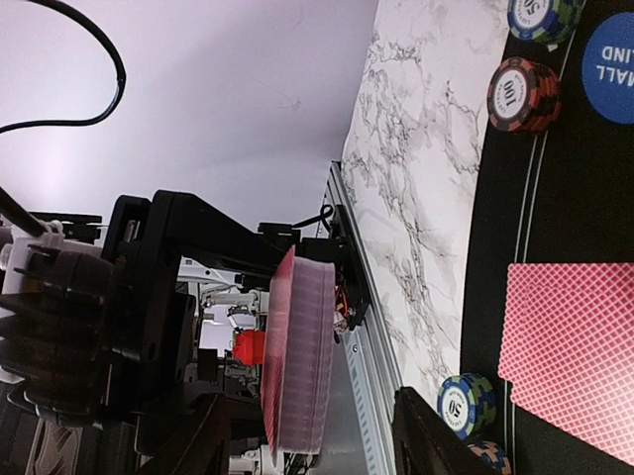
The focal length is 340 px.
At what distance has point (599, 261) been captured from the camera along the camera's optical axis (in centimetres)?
10.4

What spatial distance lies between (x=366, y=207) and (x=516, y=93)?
0.289m

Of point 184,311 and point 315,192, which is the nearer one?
point 184,311

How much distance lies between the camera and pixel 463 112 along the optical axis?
0.708ft

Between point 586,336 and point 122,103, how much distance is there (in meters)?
0.666

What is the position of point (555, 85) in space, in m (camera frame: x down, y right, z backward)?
(-0.071, 0.117, -0.122)

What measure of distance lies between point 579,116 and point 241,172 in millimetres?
592

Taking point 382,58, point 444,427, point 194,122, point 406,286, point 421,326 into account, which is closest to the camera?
point 444,427

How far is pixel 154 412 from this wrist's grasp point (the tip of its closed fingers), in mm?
65

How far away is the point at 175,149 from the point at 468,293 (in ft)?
1.855

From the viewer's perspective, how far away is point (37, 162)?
57.5cm

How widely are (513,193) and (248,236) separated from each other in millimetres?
141

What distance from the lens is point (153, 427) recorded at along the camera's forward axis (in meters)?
0.108

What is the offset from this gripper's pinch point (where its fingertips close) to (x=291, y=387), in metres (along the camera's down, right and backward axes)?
(-0.009, -0.006, 0.004)

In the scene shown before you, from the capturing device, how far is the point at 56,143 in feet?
1.811

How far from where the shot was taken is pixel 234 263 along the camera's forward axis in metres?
0.141

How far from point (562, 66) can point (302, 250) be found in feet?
1.197

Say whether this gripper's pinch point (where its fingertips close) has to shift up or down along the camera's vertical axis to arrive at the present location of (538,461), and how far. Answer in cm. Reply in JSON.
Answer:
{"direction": "down", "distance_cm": 5.7}

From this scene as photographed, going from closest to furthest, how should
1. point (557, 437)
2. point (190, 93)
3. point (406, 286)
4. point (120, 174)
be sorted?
point (557, 437)
point (406, 286)
point (190, 93)
point (120, 174)

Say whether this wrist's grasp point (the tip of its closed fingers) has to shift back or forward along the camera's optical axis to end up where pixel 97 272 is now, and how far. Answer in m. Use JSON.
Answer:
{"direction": "back", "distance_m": 0.039}

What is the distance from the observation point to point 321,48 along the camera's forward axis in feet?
1.578

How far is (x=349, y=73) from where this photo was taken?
51.0 cm

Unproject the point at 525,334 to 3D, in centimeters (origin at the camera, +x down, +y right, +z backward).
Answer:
(5.0, 10.9, -14.4)

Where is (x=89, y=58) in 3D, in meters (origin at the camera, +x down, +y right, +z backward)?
(-0.298, -0.370, -0.441)

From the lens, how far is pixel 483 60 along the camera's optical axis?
18.6 cm

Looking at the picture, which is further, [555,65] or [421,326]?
[421,326]

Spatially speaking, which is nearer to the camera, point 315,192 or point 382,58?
point 382,58
